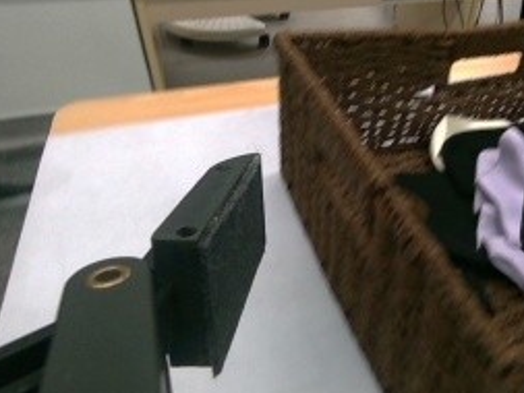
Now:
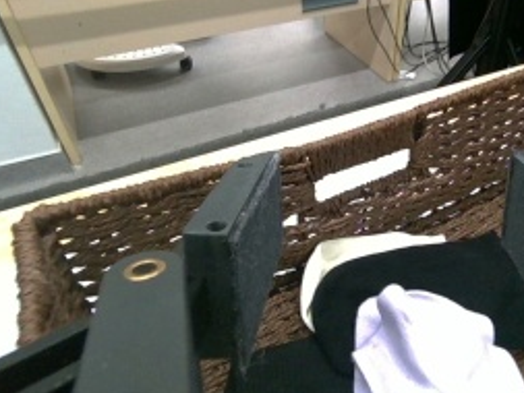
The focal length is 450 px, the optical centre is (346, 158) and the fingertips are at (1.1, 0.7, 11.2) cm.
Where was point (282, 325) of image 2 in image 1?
[414, 169]
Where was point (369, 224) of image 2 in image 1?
[482, 110]
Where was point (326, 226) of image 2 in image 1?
[453, 101]
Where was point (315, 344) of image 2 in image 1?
[445, 176]
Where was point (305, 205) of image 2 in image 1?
[442, 80]
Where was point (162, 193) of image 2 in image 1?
[357, 40]
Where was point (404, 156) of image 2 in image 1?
[517, 59]
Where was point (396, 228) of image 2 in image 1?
[501, 119]
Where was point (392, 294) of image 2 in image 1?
[512, 134]
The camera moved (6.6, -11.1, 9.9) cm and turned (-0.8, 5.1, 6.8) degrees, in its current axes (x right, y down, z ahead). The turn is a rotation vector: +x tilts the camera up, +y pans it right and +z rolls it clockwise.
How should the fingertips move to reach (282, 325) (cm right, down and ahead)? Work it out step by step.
In image 1: (414, 169)
Lens distortion: small
Corrected for the turn = (414, 169) rotated by (0.8, -5.1, -6.8) degrees = (374, 157)
Shift in y = 157 − 325 = -168 px
Pixels from centre = 157 − 158 = -1 px
Depth = (focal length × move down − pixels from centre × move ahead) ÷ shift = (450 × (-11.1) − (-1) × 9.9) ÷ (-168) = (-4995 − (-9.9)) ÷ (-168) = -4985.1 ÷ (-168) = 29.7 cm
Right of the camera = (x − centre x) × depth ÷ focal length = (282 − 346) × 29.7 ÷ 450 = -4.2 cm
Down from the camera = (y − centre y) × depth ÷ focal length = (325 − 158) × 29.7 ÷ 450 = 11.0 cm
Offset = (right, down, depth) − fingertips = (-4.2, 11.0, 29.7) − (1.1, 0.7, 11.2) = (-5.3, 10.3, 18.5) cm
Between the fingers? no
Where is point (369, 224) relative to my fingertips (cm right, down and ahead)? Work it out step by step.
In image 1: (482, 110)
Lens distortion: small
Corrected for the turn = (482, 110) rotated by (0.8, -5.1, -6.8) degrees = (433, 92)
Shift in y = 92 − 224 = -132 px
Pixels from centre = 92 − 158 = -66 px
Depth = (focal length × move down − pixels from centre × move ahead) ÷ shift = (450 × (-11.1) − (-66) × 9.9) ÷ (-132) = (-4995 − (-653.4)) ÷ (-132) = -4341.6 ÷ (-132) = 32.9 cm
Right of the camera = (x − centre x) × depth ÷ focal length = (369 − 346) × 32.9 ÷ 450 = 1.7 cm
Down from the camera = (y − centre y) × depth ÷ focal length = (224 − 158) × 32.9 ÷ 450 = 4.8 cm
Offset = (right, down, depth) − fingertips = (1.7, 4.8, 32.9) − (1.1, 0.7, 11.2) = (0.6, 4.1, 21.7) cm
Between the fingers? no
